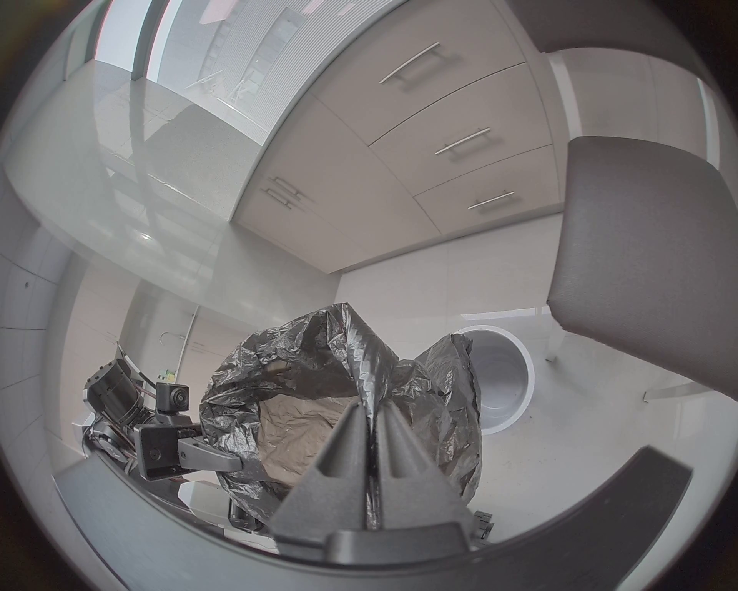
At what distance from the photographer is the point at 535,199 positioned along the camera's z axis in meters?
0.47

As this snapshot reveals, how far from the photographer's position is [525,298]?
546 millimetres

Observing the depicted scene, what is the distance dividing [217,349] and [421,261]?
7.573 feet

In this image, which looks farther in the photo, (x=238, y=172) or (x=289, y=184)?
(x=238, y=172)

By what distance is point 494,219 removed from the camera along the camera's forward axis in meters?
0.61

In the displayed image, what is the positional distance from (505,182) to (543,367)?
551 millimetres

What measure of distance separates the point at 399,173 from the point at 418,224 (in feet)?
0.78

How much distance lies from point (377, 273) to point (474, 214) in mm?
614

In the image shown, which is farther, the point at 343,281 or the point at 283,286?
the point at 343,281

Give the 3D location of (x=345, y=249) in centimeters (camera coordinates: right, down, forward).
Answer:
(-11.3, -23.8, 99.3)

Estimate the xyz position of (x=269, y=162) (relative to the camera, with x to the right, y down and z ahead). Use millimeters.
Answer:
(-331, -454, 552)

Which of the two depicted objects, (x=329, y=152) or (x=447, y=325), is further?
(x=447, y=325)

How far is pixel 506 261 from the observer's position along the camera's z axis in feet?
2.08

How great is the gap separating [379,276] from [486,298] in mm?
590

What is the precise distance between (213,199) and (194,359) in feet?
6.03

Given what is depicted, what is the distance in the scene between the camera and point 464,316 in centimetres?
68.1

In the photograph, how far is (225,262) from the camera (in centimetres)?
84.2

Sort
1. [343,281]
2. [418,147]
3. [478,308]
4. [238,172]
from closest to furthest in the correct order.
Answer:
[418,147] → [478,308] → [238,172] → [343,281]

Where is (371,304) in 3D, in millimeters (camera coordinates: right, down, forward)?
(21, 43, 1054)

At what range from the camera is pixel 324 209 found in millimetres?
742

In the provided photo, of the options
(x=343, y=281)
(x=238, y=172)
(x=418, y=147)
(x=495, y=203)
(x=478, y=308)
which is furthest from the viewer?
(x=343, y=281)

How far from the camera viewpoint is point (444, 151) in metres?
0.44

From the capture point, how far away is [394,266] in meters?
1.04
